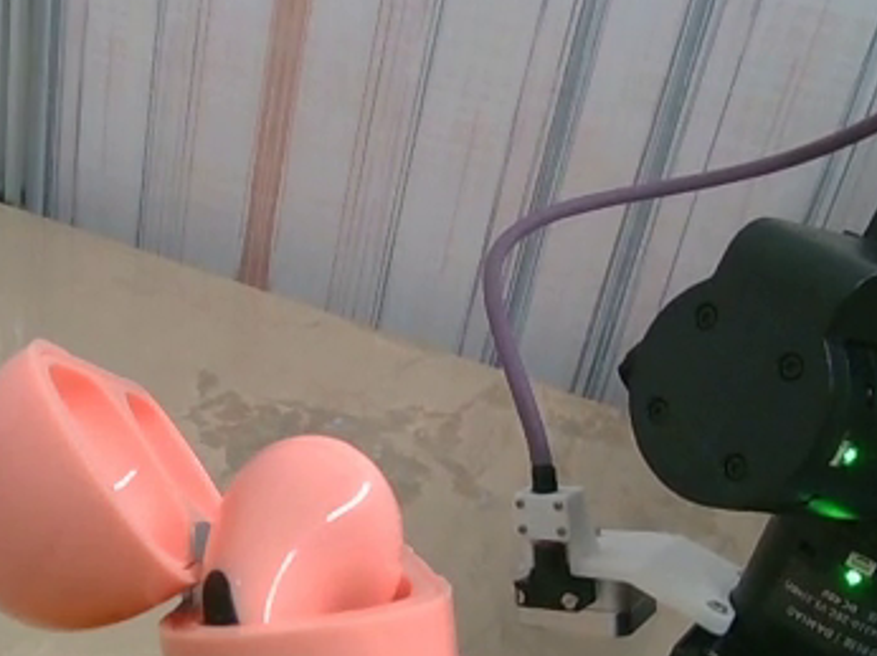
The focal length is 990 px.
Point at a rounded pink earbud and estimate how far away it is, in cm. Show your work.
Position in the image: (307, 543)
Endpoints: (211, 530), (401, 530)
Size in pixels = 401 - 211 = 190 px
Real size ~ 1.4 cm
Distance from the camera = focal length * real size / size in pixels = 990 * 1.4 / 190 = 7.3 cm
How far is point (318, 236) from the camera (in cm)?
82.7
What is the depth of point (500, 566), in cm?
50.6
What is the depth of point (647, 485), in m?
0.605
